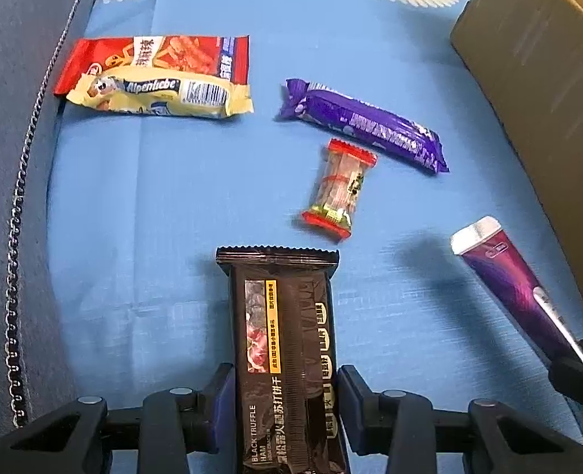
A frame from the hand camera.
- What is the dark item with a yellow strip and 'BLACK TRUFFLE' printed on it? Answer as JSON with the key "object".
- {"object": "packaged black truffle snack"}
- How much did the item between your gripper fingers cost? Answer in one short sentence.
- I can't tell its price from the photo.
- Depth estimate for the purple bar @ 364,126, please. Use mm. Return JSON.
- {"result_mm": 267}
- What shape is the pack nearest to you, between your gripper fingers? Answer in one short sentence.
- It is a long rectangle.
